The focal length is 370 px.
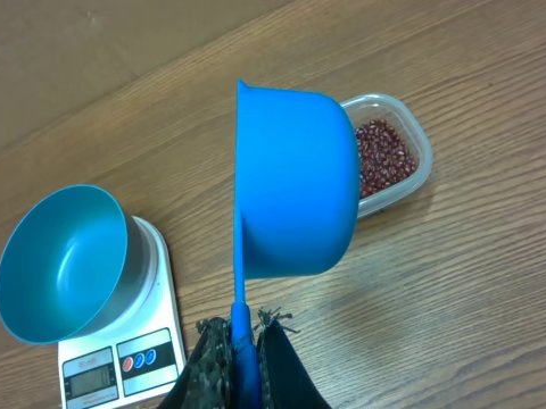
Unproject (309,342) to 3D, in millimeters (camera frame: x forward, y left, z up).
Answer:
(373, -37, -139)

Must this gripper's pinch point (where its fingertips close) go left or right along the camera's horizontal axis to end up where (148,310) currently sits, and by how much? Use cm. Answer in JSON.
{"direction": "left", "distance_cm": 13.5}

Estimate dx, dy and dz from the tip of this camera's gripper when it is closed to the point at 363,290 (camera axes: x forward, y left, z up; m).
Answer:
(0.284, -0.096, -0.053)

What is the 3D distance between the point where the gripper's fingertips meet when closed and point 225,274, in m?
0.338

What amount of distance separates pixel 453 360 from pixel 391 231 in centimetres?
13.1

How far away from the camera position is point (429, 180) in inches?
15.98

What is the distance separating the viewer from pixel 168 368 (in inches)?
15.07

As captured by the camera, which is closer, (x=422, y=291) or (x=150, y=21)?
(x=422, y=291)

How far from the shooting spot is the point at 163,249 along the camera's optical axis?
43.6 centimetres

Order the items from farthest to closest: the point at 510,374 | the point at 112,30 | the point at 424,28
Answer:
the point at 112,30
the point at 424,28
the point at 510,374

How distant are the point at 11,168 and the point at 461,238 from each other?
26.80 inches

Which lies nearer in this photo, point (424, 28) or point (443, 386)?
point (443, 386)

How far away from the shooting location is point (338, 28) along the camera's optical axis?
52.7 cm

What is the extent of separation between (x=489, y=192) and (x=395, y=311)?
0.156 metres

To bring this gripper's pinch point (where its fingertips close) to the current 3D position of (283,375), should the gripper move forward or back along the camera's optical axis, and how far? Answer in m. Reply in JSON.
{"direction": "back", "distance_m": 0.031}

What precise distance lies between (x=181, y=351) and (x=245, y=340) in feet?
1.148

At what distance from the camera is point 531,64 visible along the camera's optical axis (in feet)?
1.400

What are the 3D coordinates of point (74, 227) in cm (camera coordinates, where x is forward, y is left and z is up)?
(44.0, 24.4, -2.9)

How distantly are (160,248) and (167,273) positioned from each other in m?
0.033

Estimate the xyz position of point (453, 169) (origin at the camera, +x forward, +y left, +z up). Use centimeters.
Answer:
(40.3, -19.3, 3.7)

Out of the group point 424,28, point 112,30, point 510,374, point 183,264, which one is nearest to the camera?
point 510,374

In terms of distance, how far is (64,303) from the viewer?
419mm

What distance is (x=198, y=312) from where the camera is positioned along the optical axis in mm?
416

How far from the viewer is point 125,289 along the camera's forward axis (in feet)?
1.169

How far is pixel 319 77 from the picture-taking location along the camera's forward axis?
0.501m

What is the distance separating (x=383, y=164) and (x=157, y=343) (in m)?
0.305

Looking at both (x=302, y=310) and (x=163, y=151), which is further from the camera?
(x=163, y=151)
